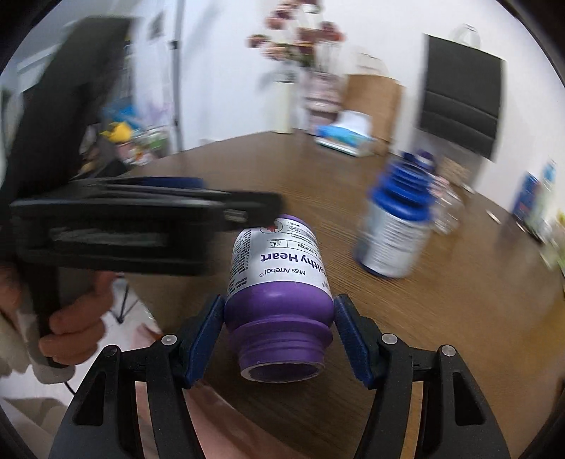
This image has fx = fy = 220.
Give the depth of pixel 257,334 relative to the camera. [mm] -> approximately 87 mm
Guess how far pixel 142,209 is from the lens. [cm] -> approximately 5.5 cm
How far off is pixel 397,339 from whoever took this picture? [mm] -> approximately 70 mm
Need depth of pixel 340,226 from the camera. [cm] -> approximately 25.6 cm
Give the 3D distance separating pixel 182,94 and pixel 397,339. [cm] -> approximately 171.2 cm
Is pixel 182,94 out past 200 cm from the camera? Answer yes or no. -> no
